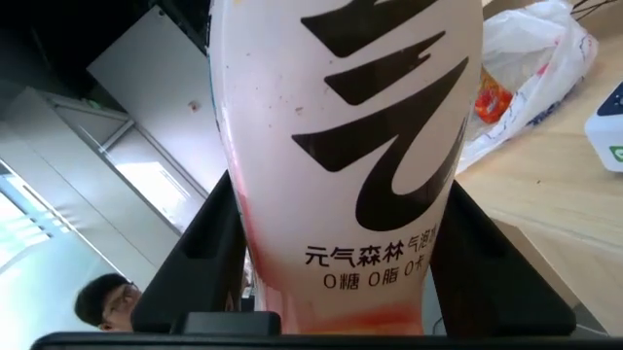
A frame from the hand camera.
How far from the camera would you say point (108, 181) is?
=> 2707 mm
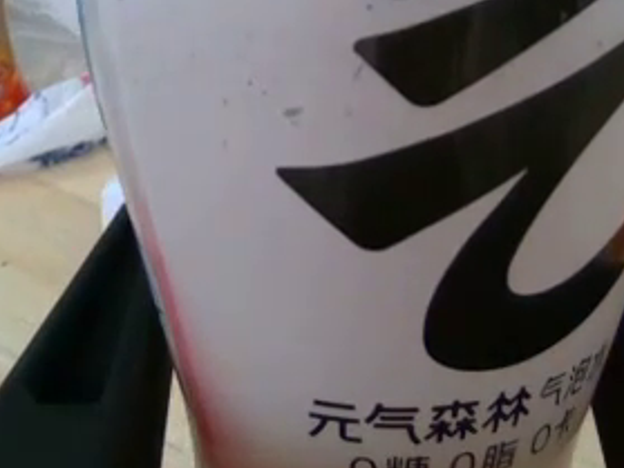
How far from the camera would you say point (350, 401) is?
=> 77 mm
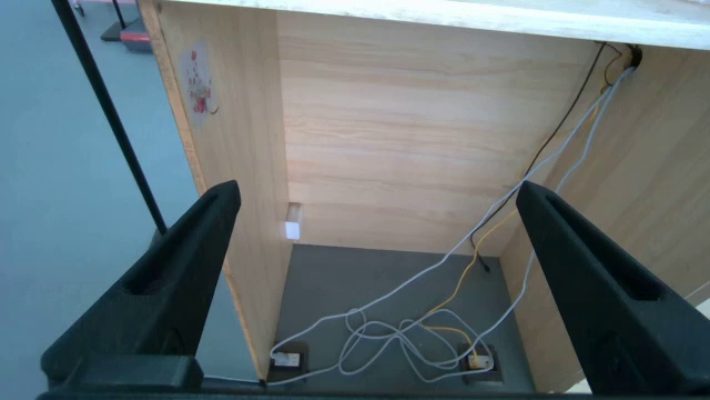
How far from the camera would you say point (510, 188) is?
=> 1081 mm
